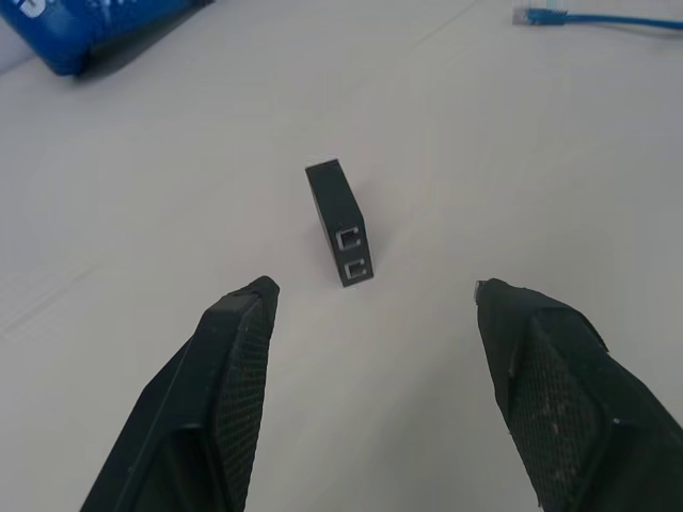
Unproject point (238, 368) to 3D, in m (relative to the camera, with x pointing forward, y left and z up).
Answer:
(0.069, 0.017, -0.018)

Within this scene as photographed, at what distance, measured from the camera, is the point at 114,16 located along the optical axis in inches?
18.29

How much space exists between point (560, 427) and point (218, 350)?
5.5 centimetres

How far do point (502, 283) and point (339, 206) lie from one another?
4.74 inches

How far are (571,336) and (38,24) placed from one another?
574 mm

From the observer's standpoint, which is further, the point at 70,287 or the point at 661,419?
the point at 70,287

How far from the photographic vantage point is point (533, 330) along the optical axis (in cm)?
7.2

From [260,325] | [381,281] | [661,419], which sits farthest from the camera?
[381,281]

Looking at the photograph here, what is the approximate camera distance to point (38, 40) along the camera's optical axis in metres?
0.44

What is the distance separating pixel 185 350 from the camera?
0.07 meters

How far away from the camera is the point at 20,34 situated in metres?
0.45

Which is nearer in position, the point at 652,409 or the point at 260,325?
the point at 652,409

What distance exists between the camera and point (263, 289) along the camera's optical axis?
0.09 metres

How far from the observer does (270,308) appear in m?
0.10

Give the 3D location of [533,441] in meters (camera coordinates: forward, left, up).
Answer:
(0.072, -0.033, -0.032)

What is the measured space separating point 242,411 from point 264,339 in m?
0.02

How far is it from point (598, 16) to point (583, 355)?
14.54 inches

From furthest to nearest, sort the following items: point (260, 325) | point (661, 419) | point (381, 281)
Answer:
point (381, 281), point (260, 325), point (661, 419)

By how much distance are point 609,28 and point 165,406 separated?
0.40m

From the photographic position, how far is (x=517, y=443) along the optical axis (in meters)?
0.08

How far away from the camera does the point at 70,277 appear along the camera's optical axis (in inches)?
11.57

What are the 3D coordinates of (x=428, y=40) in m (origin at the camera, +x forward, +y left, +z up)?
(0.365, -0.075, 0.191)
